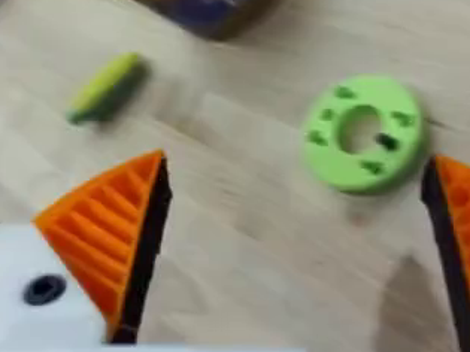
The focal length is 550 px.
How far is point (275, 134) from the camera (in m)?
0.446
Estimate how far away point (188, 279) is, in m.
0.436
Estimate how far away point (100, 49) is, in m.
0.596
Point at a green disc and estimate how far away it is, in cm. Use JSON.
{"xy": [364, 172], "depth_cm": 37.6}
